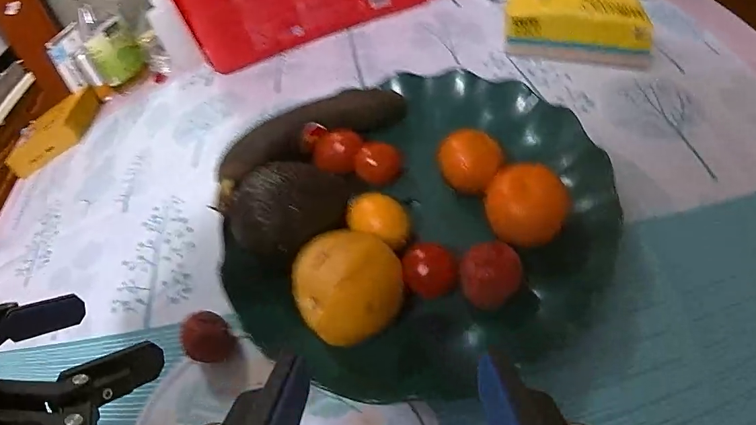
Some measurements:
Is it accurate to tell a viewer of this photo that the lychee sits on the right side of the blackened banana? Return JSON.
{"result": "yes"}

Suppose the yellow tissue box at [580, 17] gets bumped rightward in the photo. Does that move it toward the centre? Return JSON.
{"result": "no"}

If a depth cutoff kept only the closer of the blackened banana and the yellow lemon, would the blackened banana be cut out? Return JSON.
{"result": "yes"}

Scanning upward from the bottom edge of the image, which of the lychee or the dark avocado do you hit last? Return JSON.
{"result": "the dark avocado"}

In the image, which direction should the lychee be nudged to increase its distance from the yellow lemon, left or right? Return JSON.
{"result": "right"}

